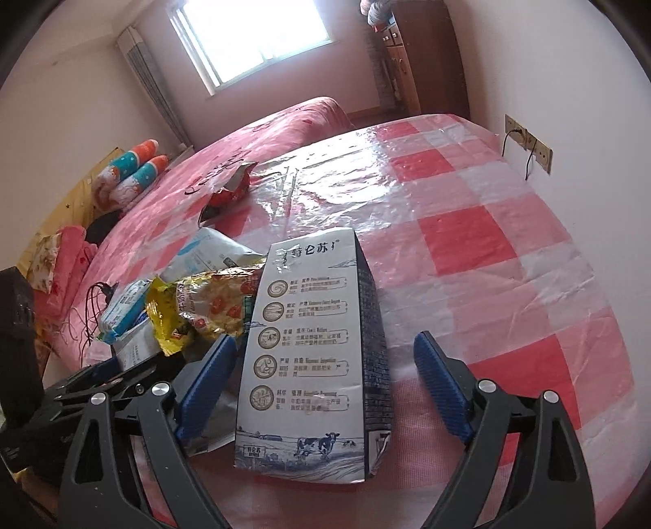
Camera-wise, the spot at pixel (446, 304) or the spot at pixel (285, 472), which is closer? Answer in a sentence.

In the depth comparison of the spot at pixel (446, 304) and the spot at pixel (285, 472), the closer one is the spot at pixel (285, 472).

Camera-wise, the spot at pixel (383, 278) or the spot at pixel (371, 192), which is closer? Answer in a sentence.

In the depth comparison of the spot at pixel (383, 278) and the spot at pixel (371, 192), the closer one is the spot at pixel (383, 278).

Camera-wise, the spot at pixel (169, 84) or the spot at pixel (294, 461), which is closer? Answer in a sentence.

In the depth comparison of the spot at pixel (169, 84) and the spot at pixel (294, 461), the closer one is the spot at pixel (294, 461).

